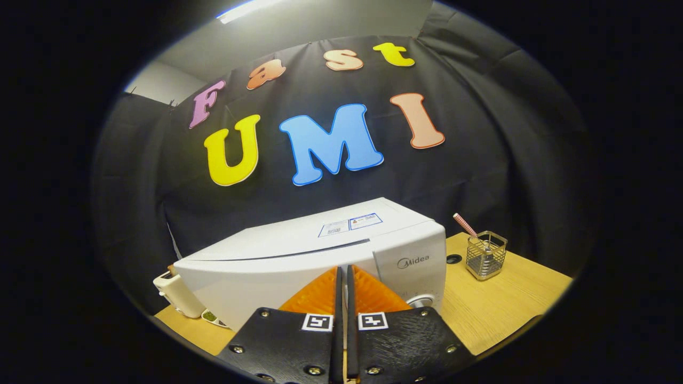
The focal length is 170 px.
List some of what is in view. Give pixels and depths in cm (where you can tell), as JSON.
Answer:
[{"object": "white boxy microwave", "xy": [320, 256], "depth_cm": 15.7}, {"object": "lit strip light", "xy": [248, 9]}]

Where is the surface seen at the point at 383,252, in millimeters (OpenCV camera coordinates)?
(32, 53, 142)

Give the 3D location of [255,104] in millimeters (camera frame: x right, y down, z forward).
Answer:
(-404, -480, 591)

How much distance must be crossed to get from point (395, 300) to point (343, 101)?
0.707m

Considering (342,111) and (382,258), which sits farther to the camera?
(342,111)

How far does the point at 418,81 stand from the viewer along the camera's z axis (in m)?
0.560

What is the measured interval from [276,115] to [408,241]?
70.3 centimetres

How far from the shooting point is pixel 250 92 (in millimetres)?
590

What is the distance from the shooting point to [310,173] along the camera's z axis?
58.9 centimetres

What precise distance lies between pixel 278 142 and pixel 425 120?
0.570 meters

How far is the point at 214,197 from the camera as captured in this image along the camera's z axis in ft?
1.976

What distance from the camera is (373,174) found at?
0.583m

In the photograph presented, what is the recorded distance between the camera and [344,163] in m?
0.584

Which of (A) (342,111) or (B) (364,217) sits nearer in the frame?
(B) (364,217)

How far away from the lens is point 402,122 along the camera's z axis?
0.572 m

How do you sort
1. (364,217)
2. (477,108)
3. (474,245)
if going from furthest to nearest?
(477,108), (474,245), (364,217)

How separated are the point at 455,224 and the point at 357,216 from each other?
498 millimetres

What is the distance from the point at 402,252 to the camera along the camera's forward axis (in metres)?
0.142
